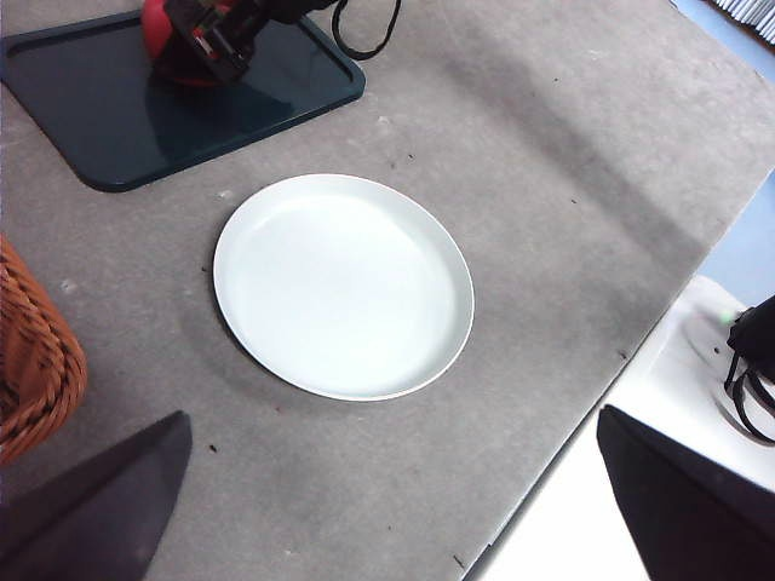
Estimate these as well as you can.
Of the two sideways gaps around the tomato at column 155, row 29, is the gap to the left border the smaller one?
A: yes
B: no

A

A vertical line starts at the photo's centre and slides sideways. To reach a side edge without ever crossing the tomato at column 155, row 29, which way should it slide, left or right?
A: right
B: left

A

